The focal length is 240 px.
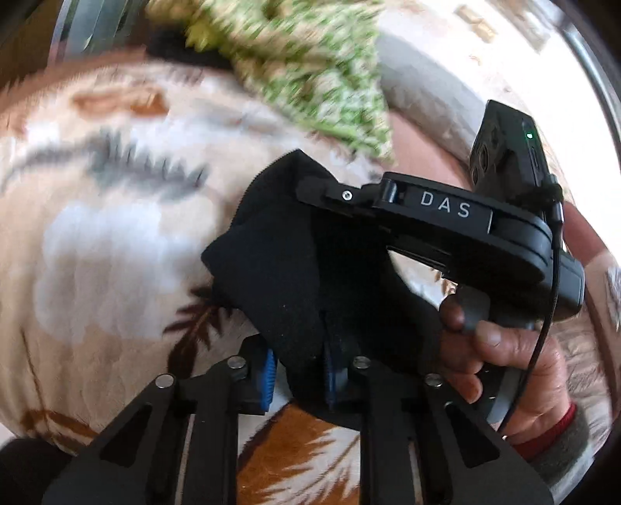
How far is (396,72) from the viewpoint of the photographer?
0.410 meters

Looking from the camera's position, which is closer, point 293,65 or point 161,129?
point 161,129

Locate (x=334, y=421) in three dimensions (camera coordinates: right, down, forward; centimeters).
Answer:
(2.3, 10.3, 12.0)

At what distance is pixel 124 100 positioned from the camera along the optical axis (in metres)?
0.182

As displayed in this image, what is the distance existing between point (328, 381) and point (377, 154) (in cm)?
48.7

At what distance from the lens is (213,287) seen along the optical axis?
0.133 m

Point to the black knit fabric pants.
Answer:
(280,272)

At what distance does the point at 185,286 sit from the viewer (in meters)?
0.126

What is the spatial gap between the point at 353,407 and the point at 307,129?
41.6 cm

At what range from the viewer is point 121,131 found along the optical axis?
158 millimetres

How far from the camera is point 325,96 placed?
367 mm

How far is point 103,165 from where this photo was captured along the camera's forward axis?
0.429 feet

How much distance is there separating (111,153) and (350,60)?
18.74 inches

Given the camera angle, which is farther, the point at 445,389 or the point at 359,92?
the point at 359,92

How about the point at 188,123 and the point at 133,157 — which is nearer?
the point at 133,157

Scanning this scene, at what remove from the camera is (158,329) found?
104 mm

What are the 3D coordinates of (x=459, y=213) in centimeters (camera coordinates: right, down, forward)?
(5.8, -1.4, 7.1)

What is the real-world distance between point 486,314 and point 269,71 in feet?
1.652
